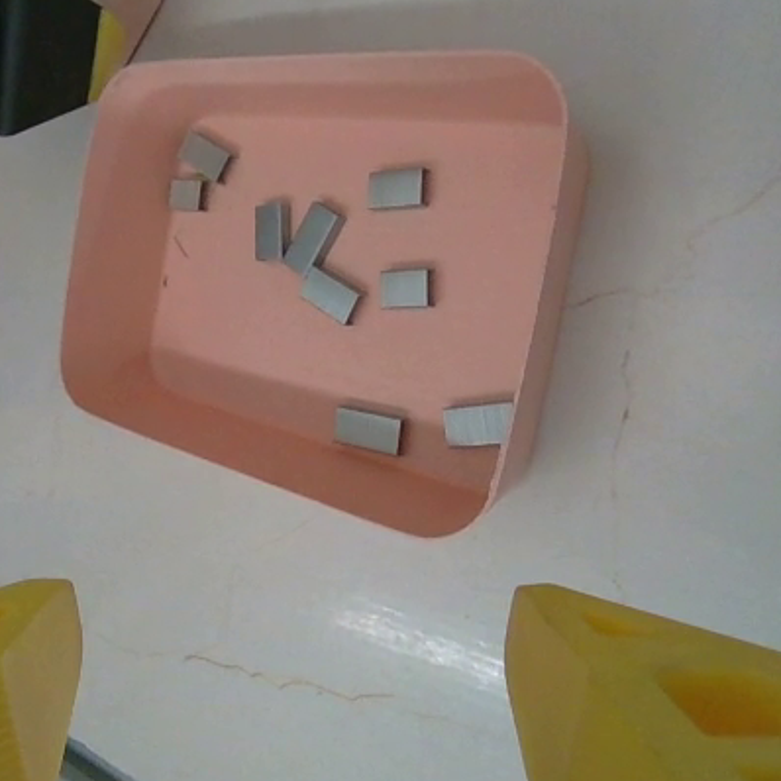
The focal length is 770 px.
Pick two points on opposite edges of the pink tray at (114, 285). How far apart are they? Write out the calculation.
True size ≈ 13.2 cm
Edges: (277, 485), (359, 53)
Size in the image = √((359 - 277)² + (485 - 53)²) = 440 px
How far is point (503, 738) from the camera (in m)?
0.234
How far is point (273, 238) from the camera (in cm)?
28.4
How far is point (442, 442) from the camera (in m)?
0.247
